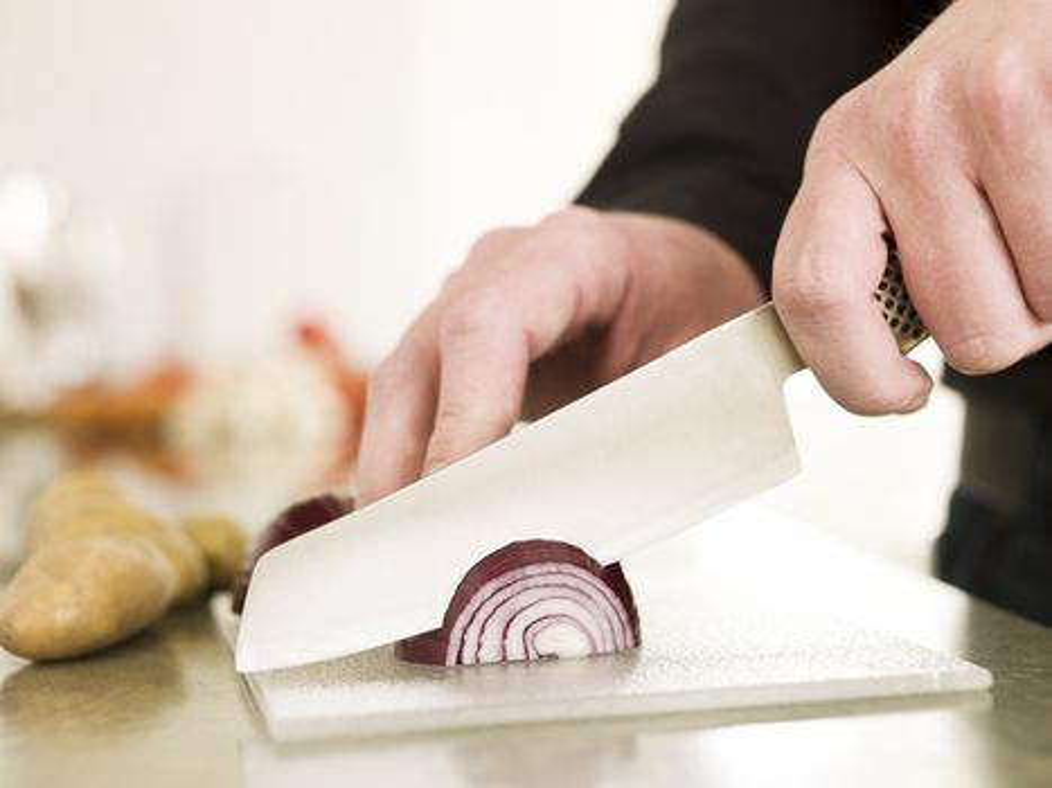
**Question:** Can you estimate how long the onion at (x=532, y=609) is?
**Answer:** 7.1 cm

**Question:** Measured side to side, is the knife larger than 7.7 cm?
**Answer:** No

**Question:** How far is the white cutting board at (x=620, y=683) to the potato at (x=129, y=527)?
**Answer:** 23.8 cm

